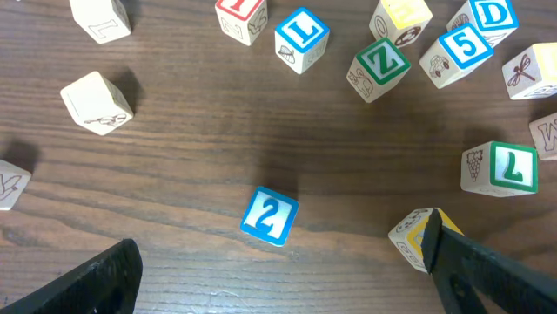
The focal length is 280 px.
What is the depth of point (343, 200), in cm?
20.9
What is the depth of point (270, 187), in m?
0.212
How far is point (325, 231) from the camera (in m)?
0.204
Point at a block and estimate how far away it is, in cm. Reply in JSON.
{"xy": [93, 98], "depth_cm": 19.6}
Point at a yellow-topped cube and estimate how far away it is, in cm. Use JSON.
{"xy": [401, 17], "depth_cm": 21.1}
